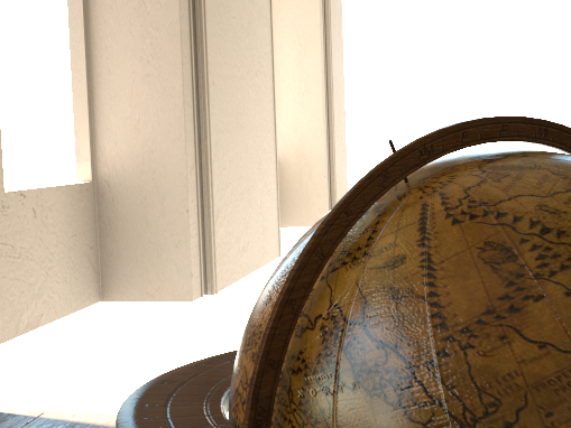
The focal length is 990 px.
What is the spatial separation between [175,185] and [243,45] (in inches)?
98.5

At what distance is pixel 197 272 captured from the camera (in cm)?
931

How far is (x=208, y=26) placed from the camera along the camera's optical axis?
951 cm

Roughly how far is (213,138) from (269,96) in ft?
8.84

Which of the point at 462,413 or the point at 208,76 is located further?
the point at 208,76

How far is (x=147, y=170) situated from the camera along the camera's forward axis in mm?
9114

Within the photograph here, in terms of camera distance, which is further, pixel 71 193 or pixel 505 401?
pixel 71 193

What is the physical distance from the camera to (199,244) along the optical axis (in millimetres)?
9366

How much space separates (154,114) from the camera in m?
9.06

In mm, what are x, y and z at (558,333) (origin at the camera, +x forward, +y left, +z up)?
(1278, -336, -149)

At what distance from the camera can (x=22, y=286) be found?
25.3 feet

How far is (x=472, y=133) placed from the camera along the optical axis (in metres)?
1.60

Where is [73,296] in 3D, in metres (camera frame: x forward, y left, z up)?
(8.67, 1.87, -0.73)

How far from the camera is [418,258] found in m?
1.38

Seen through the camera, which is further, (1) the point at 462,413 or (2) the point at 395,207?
(2) the point at 395,207

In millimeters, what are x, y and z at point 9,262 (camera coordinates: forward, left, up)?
(7485, 2120, -375)

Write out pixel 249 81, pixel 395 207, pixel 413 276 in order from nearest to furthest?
1. pixel 413 276
2. pixel 395 207
3. pixel 249 81

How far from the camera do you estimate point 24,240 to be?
774 centimetres

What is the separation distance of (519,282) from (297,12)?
15.7 m

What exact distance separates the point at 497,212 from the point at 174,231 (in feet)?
25.6

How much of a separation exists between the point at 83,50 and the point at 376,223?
7.99 meters

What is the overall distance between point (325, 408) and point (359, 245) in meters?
0.25

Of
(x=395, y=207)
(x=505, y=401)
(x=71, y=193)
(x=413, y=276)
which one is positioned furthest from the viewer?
(x=71, y=193)
